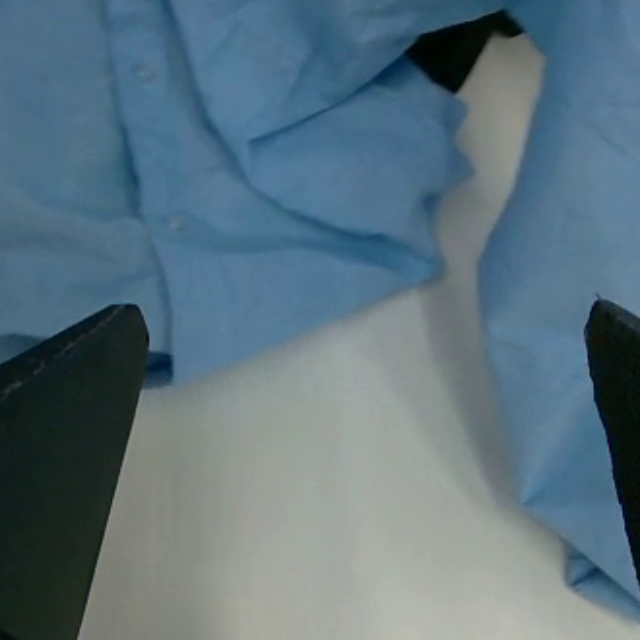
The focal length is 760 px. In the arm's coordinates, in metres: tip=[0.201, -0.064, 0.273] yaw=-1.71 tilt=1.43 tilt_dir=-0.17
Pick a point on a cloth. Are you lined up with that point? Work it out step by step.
Cloth: at (74, 20)
Going straight down, the gripper lands at: (251, 543)
Error right in the image ≈ -0.113 m
Error up in the image ≈ 0.220 m
Image right, in the arm's axes = (cos(yaw), sin(yaw)) = (cos(-1.71), sin(-1.71)) = (-0.139, -0.990)
Image up, in the arm's axes = (-sin(yaw), cos(yaw)) = (0.990, -0.139)
Move = error right * image right + error up * image up = -0.113 * (-0.139, -0.990) + 0.220 * (0.990, -0.139) = (0.234, 0.081) m
Goal = tip + move = (0.201, -0.064) + (0.234, 0.081) = (0.435, 0.017) m
Length of the move = sqrt(0.234^2 + 0.081^2) = 0.248 m
Lined up (within 0.02 m)? 0.248 >= 0.02, so no
